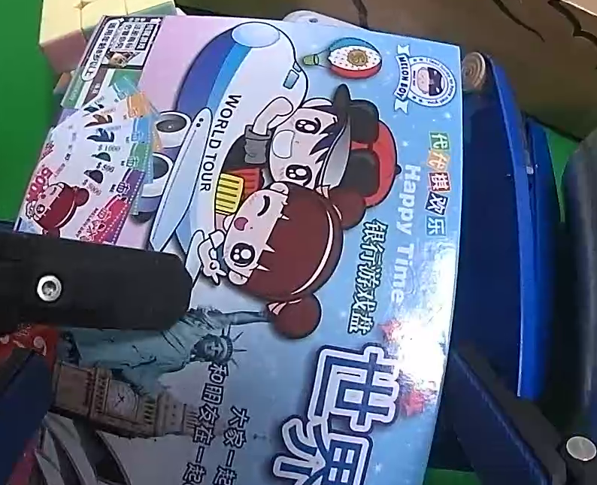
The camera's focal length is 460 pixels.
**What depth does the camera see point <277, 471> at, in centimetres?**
10.1 centimetres

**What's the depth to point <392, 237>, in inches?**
4.6 inches

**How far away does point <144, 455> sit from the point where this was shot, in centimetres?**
10.4 centimetres

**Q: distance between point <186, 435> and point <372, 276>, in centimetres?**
6.1 centimetres

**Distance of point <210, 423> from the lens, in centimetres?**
10.6 centimetres

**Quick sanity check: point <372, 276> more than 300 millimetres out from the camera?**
no

